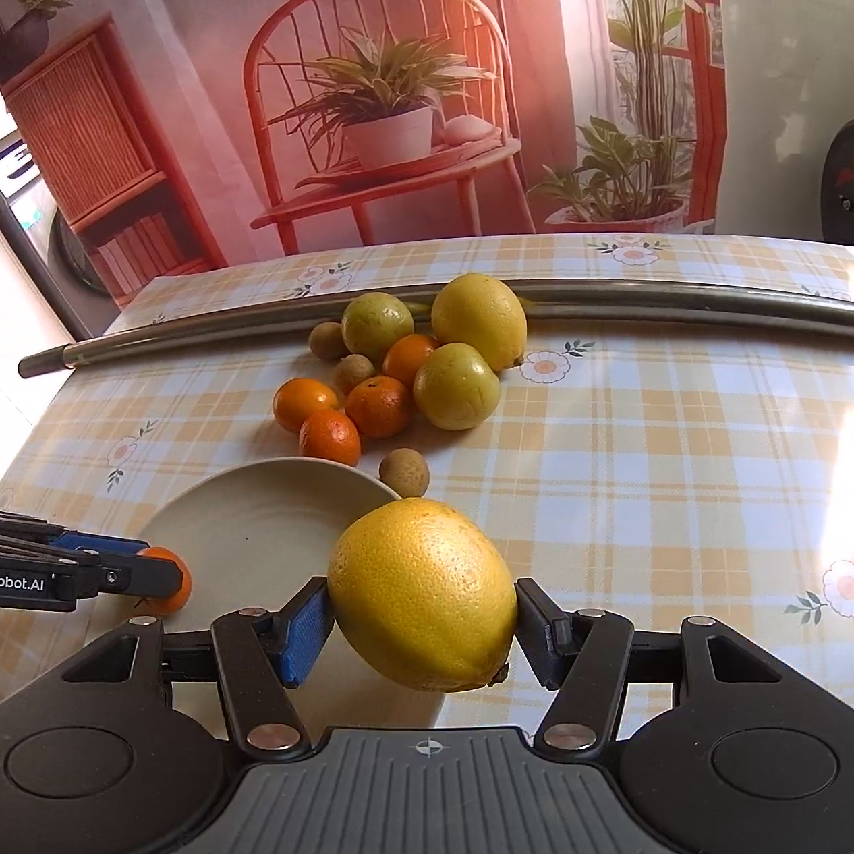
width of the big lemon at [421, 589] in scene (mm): 53
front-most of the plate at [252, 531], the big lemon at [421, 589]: big lemon
